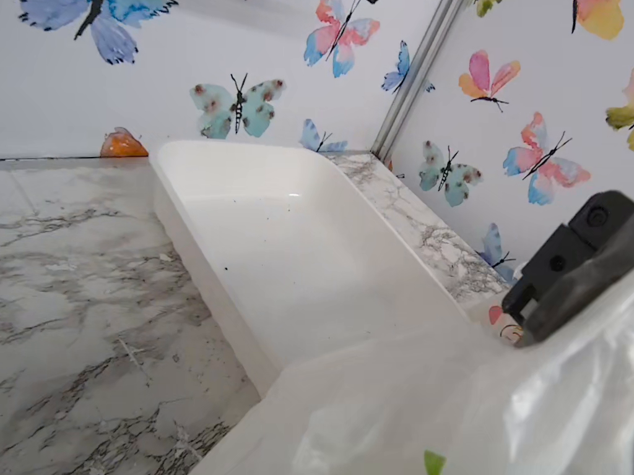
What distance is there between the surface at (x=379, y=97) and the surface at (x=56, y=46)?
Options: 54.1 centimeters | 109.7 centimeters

54.1 centimeters

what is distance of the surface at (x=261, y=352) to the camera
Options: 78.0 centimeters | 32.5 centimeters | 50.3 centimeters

32.5 centimeters

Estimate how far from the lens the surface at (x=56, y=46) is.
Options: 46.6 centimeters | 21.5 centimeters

46.6 centimeters

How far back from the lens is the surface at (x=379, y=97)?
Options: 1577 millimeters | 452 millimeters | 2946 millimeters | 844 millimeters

844 millimeters

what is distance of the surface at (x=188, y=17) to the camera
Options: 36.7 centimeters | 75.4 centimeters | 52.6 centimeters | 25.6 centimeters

52.6 centimeters

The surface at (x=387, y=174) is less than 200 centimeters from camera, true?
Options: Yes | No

Yes

